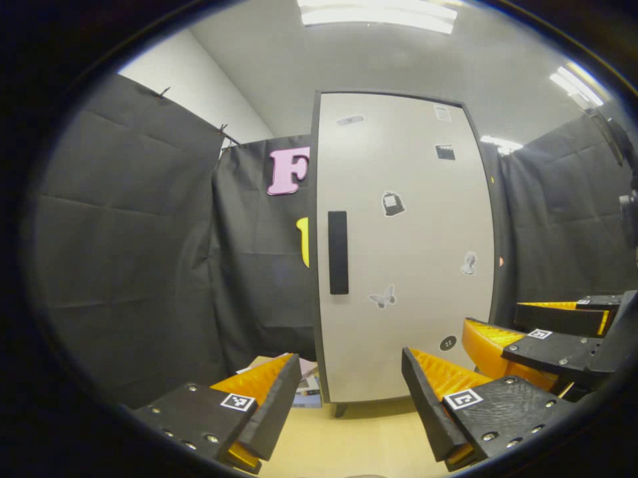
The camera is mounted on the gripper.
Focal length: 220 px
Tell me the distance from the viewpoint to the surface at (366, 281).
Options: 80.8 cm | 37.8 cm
37.8 cm
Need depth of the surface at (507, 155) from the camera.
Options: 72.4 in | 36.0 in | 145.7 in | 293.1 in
36.0 in
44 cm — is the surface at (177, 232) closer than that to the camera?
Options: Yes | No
No
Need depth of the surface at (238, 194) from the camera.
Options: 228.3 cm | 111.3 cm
111.3 cm
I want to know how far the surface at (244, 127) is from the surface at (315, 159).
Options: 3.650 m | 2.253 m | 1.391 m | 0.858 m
2.253 m
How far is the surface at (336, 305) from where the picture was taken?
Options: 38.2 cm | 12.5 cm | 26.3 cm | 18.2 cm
38.2 cm
